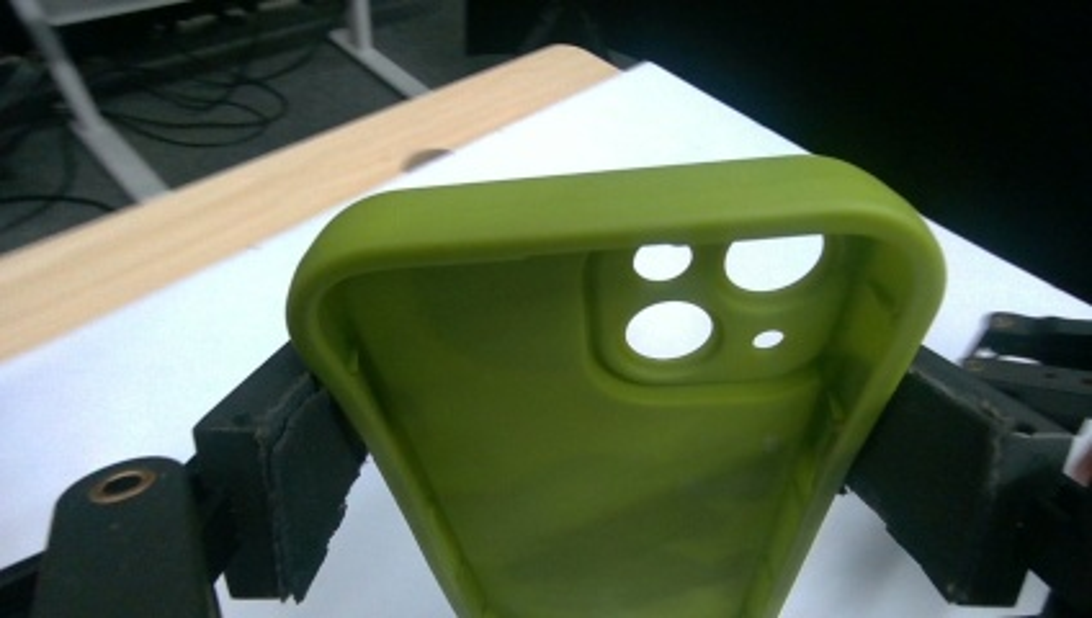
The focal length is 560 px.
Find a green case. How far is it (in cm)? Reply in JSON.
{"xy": [611, 477], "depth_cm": 9.3}
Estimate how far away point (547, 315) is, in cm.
7.3
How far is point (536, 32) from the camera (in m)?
1.52
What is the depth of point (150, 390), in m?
0.26
